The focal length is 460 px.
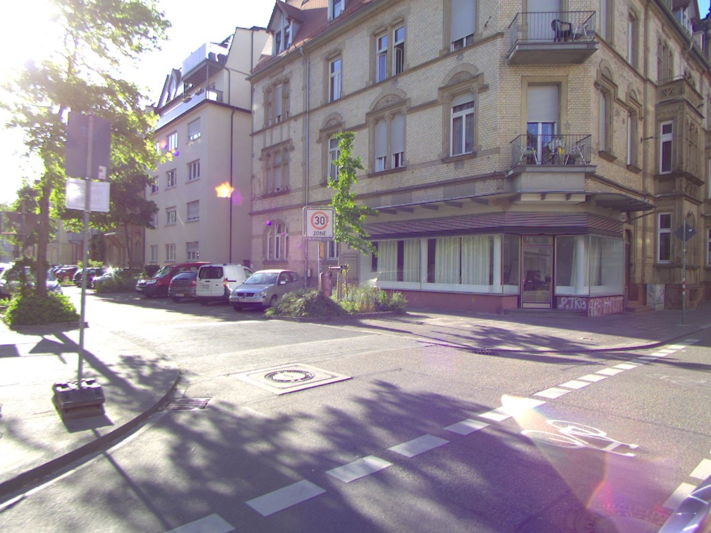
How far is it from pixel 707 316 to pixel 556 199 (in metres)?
6.26

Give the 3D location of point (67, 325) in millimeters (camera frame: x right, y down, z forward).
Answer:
(-6704, 1328, 10415)

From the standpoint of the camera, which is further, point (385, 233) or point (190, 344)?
point (385, 233)

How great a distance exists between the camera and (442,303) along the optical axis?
1720 centimetres

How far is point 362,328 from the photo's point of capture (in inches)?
442

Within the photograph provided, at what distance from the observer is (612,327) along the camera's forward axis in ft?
40.6

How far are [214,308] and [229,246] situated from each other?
52.5ft

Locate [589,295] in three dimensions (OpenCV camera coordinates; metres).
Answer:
(7.56, 0.92, 15.47)

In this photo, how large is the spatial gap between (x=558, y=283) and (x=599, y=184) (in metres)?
3.46

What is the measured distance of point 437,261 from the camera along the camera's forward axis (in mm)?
18094

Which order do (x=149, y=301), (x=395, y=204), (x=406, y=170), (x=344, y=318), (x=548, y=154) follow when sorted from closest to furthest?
(x=344, y=318)
(x=548, y=154)
(x=395, y=204)
(x=406, y=170)
(x=149, y=301)

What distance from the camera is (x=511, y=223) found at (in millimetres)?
15464

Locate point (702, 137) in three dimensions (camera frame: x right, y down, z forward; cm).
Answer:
(1540, -551, 2148)

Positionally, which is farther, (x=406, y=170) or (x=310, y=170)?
(x=310, y=170)

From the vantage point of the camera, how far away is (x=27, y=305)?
10179 mm

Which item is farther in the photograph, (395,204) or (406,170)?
(406,170)

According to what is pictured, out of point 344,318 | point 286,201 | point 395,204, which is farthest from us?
point 286,201

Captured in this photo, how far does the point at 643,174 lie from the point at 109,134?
20488mm

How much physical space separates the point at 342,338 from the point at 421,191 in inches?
395

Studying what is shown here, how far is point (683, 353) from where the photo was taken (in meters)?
9.10

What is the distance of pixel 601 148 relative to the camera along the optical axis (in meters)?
16.2

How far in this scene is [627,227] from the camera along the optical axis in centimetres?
1814

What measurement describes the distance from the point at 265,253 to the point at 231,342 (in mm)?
17755
